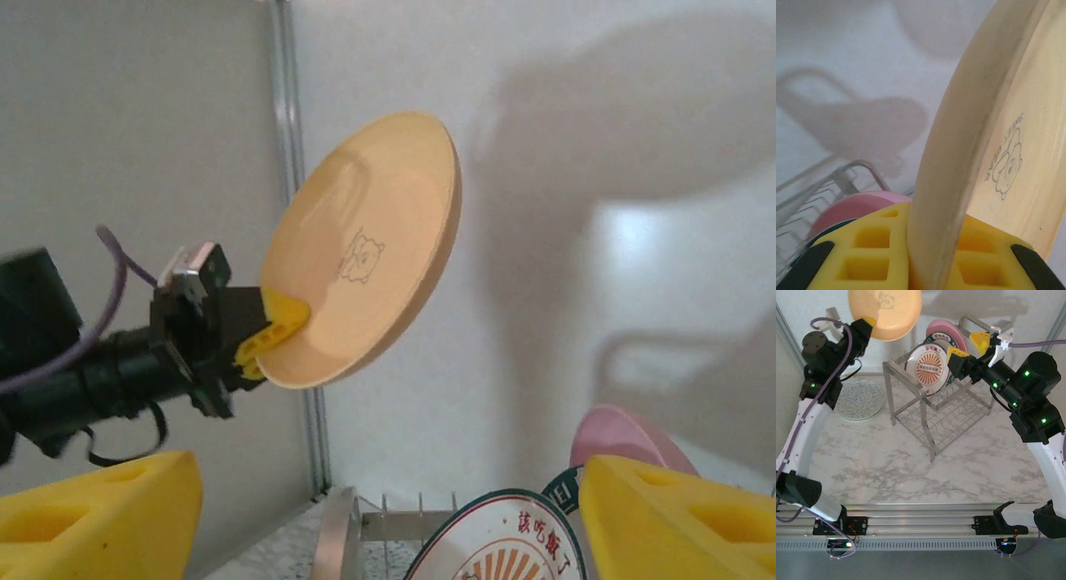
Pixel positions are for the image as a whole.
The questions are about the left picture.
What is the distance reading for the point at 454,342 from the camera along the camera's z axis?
0.689m

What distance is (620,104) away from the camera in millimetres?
460

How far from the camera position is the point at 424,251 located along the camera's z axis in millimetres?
272

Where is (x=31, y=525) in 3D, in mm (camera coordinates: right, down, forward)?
(-53, 35, 70)

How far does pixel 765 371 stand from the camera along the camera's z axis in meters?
0.434

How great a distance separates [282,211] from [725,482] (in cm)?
75.8

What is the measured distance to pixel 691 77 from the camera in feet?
1.368

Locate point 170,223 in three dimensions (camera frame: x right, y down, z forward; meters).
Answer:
(-0.334, -0.108, 0.731)

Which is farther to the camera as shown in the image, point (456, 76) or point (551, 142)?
point (456, 76)

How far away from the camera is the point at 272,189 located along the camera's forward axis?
2.825 ft

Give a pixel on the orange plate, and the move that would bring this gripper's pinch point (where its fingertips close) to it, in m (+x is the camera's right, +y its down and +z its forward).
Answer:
[363,254], offset (-0.017, -0.064, 0.242)

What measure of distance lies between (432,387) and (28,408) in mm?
540

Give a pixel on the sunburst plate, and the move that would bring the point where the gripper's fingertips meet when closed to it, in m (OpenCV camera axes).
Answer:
[510, 544], offset (0.080, 0.130, 0.219)

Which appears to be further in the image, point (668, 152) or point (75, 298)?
point (75, 298)

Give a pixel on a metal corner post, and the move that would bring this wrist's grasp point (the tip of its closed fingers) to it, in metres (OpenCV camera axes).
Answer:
(287, 109), offset (-0.174, -0.359, 0.734)

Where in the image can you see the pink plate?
(631, 441)

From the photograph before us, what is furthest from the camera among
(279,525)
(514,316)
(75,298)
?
(279,525)

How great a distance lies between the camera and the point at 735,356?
44.7cm

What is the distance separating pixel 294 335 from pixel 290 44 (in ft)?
2.143

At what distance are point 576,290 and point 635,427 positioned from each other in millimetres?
291

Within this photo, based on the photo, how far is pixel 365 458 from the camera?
92.5cm
